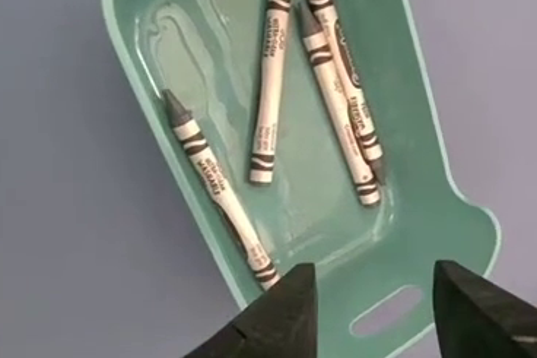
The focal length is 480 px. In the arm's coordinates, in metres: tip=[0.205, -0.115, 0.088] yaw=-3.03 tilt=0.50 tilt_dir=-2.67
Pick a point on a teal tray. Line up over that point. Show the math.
Teal tray: at (302, 141)
Where the gripper would land: (248, 218)
Offset right in the image ≈ 0.026 m
Offset up in the image ≈ 0.029 m
Image right, in the arm's axes = (cos(yaw), sin(yaw)) = (cos(-3.03), sin(-3.03)) = (-0.994, -0.111)
Image up, in the arm's axes = (-sin(yaw), cos(yaw)) = (0.111, -0.994)
Move = offset right · image right + offset up · image up = 0.026 · (-0.994, -0.111) + 0.029 · (0.111, -0.994) = (-0.023, -0.032) m
Target = tip + move = (0.205, -0.115) + (-0.023, -0.032) = (0.182, -0.147) m
Distance to move = √((-0.023)² + (-0.032)²) = 0.039 m
Lined up to begin with (within 0.02 m)? 0.039 ≥ 0.02, so no
